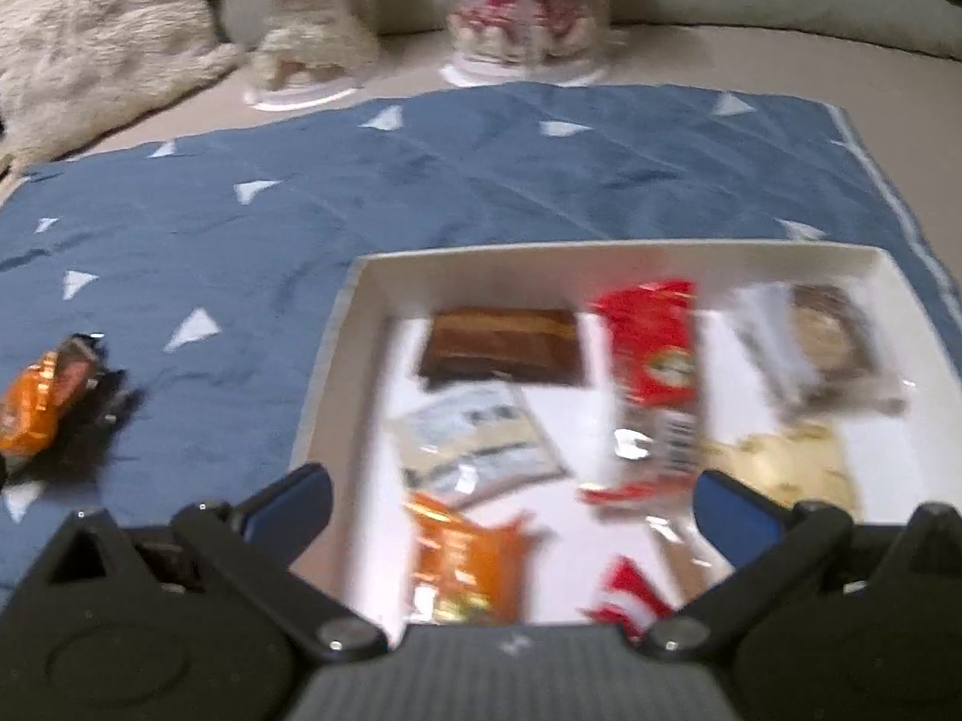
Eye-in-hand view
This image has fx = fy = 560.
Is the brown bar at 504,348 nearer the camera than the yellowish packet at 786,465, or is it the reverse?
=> yellowish packet
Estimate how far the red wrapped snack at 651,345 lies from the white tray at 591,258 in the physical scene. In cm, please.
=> 6.4
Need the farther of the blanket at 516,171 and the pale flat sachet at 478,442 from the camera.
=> blanket
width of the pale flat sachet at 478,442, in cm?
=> 7.2
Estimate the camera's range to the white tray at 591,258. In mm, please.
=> 308
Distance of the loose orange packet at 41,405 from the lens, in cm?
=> 23.8
